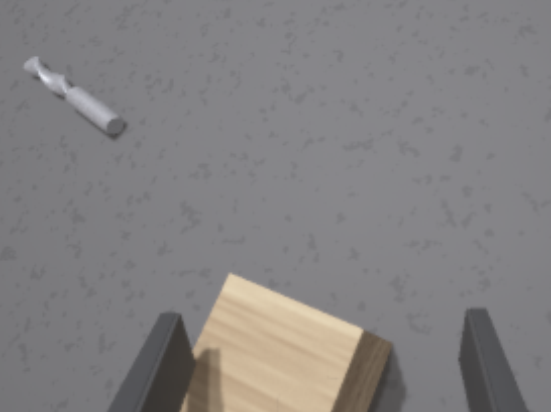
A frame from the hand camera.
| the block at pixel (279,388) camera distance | 0.13 metres. |
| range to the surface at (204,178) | 0.22 metres. |
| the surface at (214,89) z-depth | 0.24 metres. |
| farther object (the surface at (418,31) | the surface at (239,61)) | The surface at (239,61). |
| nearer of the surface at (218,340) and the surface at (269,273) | The surface at (218,340). |
